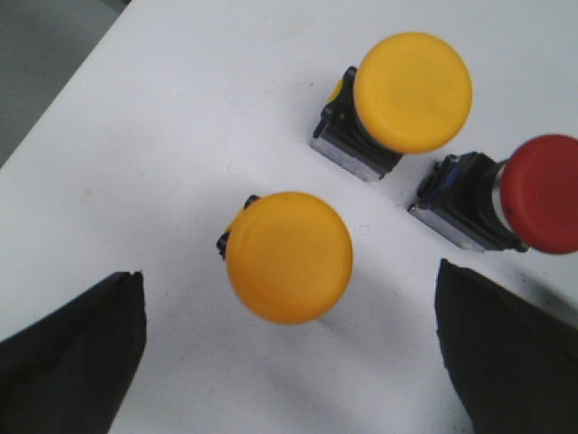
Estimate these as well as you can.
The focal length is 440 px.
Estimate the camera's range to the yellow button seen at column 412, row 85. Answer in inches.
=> 5.5
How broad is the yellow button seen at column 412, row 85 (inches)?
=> 1.5
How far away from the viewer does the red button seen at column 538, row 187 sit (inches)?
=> 5.6
